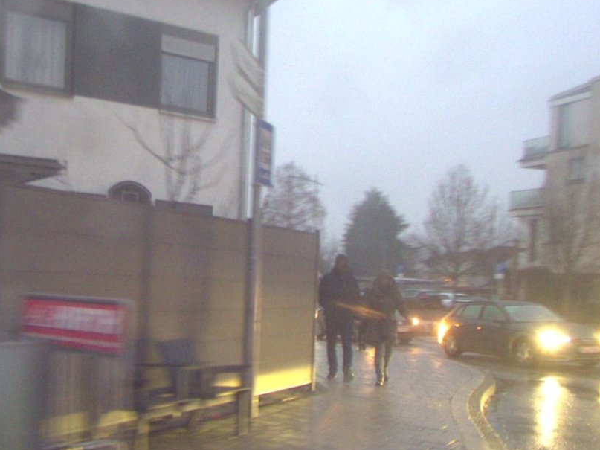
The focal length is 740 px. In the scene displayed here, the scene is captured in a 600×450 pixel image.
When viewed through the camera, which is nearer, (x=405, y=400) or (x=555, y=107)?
(x=405, y=400)

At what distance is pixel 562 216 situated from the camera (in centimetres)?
3837

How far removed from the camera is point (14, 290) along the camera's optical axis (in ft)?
16.4

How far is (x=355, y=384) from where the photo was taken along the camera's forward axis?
1034 cm

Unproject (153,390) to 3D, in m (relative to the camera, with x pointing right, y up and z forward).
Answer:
(-1.20, -1.31, 5.98)

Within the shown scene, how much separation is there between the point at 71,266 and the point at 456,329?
608 inches

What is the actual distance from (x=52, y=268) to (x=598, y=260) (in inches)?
1402

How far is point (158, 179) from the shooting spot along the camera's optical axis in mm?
14497

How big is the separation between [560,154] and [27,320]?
45534 millimetres

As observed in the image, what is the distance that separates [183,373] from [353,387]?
4.49m

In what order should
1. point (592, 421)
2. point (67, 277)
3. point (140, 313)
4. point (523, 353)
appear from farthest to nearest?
point (523, 353), point (592, 421), point (140, 313), point (67, 277)

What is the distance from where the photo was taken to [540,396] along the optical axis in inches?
450

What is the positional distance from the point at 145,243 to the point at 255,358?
1.78m

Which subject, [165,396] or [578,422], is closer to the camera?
[165,396]

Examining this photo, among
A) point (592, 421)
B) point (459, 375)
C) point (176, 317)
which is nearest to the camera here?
point (176, 317)

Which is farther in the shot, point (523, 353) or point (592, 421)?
point (523, 353)

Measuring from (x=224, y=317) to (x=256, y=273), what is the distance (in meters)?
0.56

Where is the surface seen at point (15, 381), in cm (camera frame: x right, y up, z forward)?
(-198, -106, 487)

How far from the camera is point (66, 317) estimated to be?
4640mm

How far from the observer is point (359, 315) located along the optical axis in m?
10.9

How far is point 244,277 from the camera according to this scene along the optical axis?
7.93 meters

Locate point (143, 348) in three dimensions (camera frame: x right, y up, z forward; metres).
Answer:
(-1.37, -1.05, 6.38)

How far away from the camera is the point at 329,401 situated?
849 centimetres
